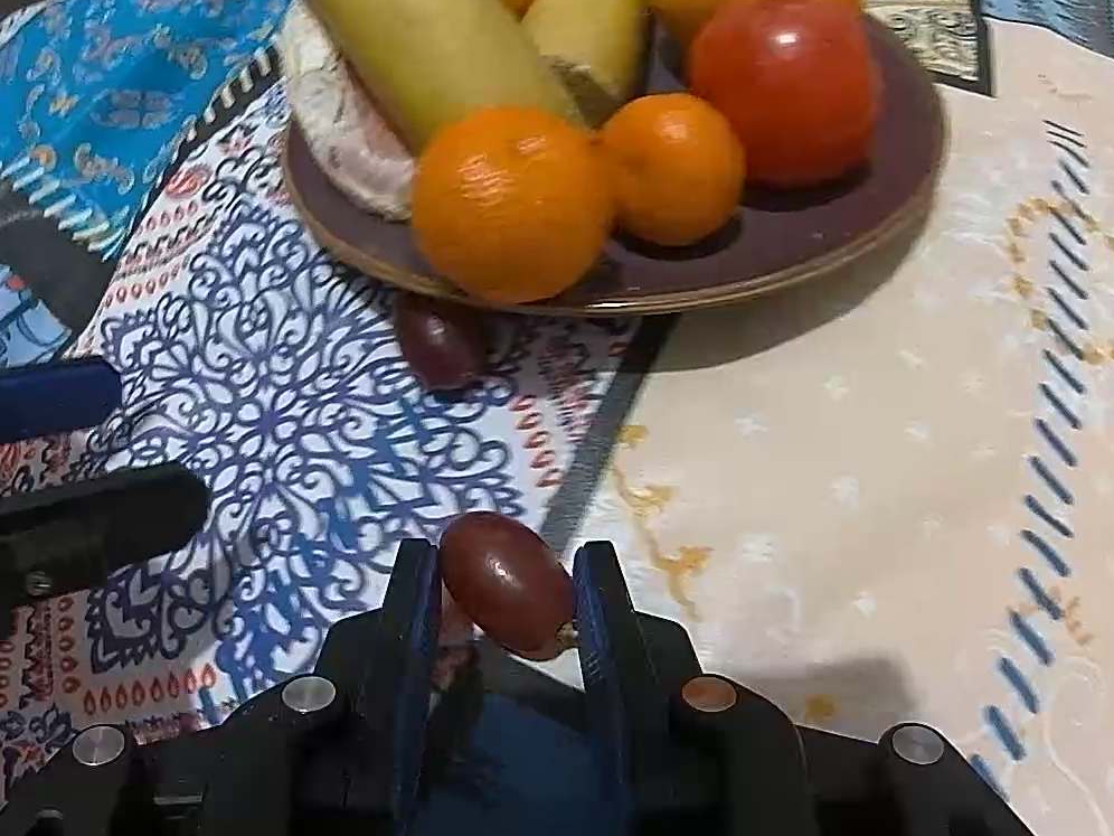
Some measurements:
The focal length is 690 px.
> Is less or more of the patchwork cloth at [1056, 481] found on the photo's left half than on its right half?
less
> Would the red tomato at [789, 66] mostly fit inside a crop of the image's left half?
no
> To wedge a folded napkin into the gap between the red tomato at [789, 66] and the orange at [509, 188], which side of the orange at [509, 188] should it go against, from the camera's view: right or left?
right
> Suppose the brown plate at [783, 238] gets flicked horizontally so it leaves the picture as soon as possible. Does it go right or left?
right
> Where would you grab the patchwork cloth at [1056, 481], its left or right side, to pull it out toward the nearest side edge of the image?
right
